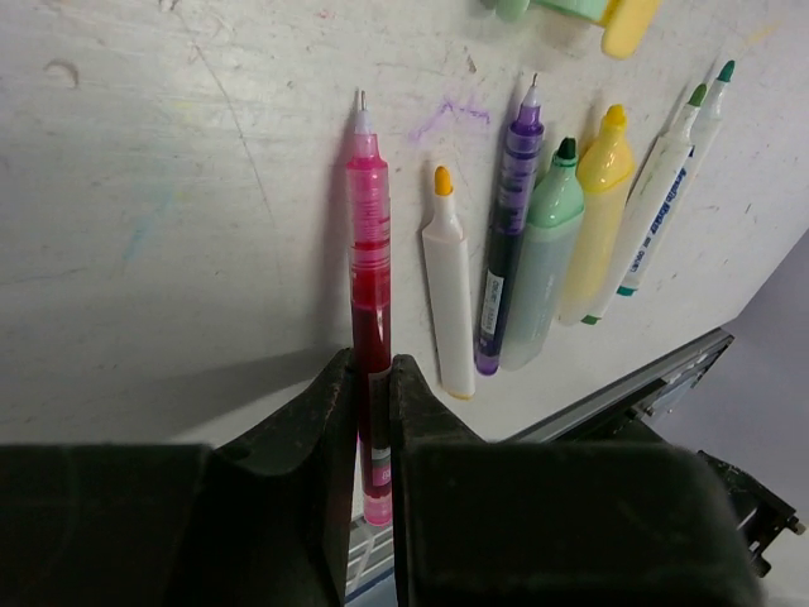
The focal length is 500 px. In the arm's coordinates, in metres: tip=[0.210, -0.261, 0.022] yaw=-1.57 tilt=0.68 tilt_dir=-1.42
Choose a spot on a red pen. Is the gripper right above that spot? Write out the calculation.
Red pen: at (369, 196)
Where the gripper would land: (360, 346)
Error right in the image ≈ 0.000 m
Error up in the image ≈ 0.059 m
Image right, in the arm's axes = (cos(yaw), sin(yaw)) = (cos(-1.57), sin(-1.57)) = (0.001, -1.000)
Image up, in the arm's axes = (-sin(yaw), cos(yaw)) = (1.000, 0.001)
Move = error right * image right + error up * image up = 0.000 * (0.001, -1.000) + 0.059 * (1.000, 0.001) = (0.059, 0.000) m
Target = tip + move = (0.210, -0.261) + (0.059, 0.000) = (0.269, -0.261) m
Length of the move = sqrt(0.059^2 + 0.000^2) = 0.059 m
Lined up (within 0.02 m)? 0.059 >= 0.02, so no
